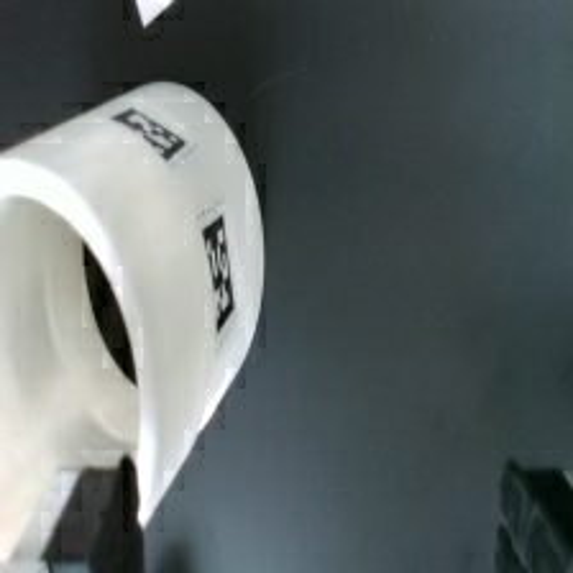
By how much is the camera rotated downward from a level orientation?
around 77°

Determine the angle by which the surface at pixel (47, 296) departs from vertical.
around 8°

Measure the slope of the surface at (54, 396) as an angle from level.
around 90°

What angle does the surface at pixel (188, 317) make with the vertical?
around 12°

